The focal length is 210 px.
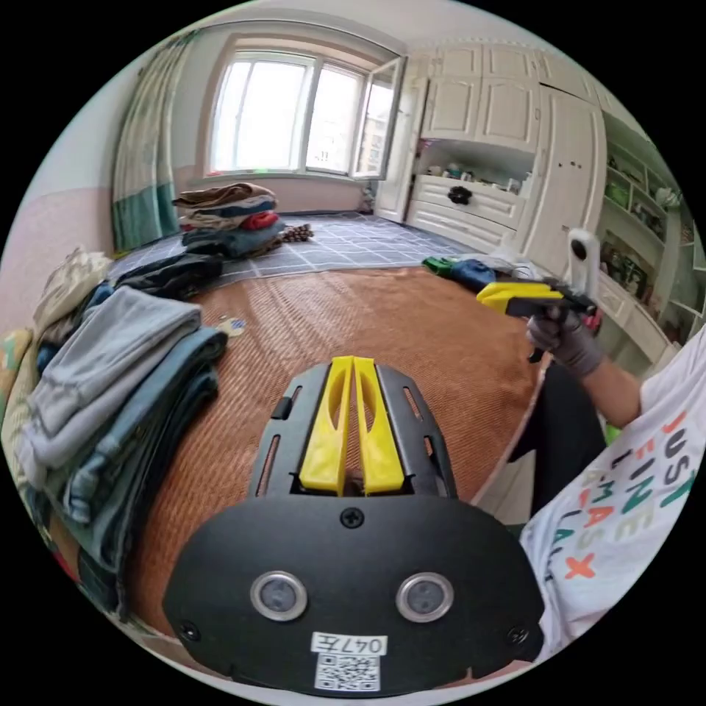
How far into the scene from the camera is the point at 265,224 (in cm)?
88.2

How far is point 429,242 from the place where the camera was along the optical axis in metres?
1.986

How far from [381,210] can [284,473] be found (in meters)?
3.317

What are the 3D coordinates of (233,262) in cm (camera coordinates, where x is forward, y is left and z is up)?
(80.2, 56.6, 44.3)

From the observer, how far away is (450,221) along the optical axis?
1.877 m

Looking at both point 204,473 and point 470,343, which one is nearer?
point 204,473

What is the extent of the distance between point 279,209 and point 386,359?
277.4 cm

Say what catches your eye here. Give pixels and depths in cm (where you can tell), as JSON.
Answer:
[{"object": "window", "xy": [293, 114]}, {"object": "white cabinets", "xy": [501, 118]}, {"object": "gray checked cover", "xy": [353, 245], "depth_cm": 134.9}, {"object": "folded gray garment", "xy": [103, 368]}, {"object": "brown woven mat", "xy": [412, 331], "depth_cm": 59.1}]

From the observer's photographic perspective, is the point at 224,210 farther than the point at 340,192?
No

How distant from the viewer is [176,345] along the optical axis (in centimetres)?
29.3

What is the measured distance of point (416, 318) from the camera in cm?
65.6

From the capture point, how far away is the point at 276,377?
0.378m

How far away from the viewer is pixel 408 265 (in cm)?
115.4

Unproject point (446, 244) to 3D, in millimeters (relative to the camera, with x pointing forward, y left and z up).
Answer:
(2034, -1039, 1308)

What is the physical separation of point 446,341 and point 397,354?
0.197 meters

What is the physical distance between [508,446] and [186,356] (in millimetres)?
658

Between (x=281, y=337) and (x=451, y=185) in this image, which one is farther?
(x=451, y=185)

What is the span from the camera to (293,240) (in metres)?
1.218
